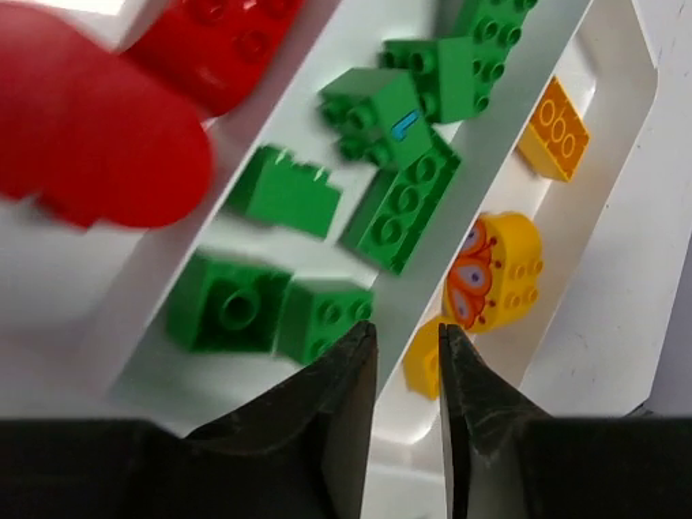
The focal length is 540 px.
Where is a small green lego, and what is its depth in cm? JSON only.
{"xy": [225, 303], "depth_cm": 17.5}
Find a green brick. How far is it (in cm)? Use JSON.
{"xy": [371, 105], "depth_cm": 18.6}
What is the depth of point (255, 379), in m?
0.220
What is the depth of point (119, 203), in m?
0.136
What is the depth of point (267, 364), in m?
0.222
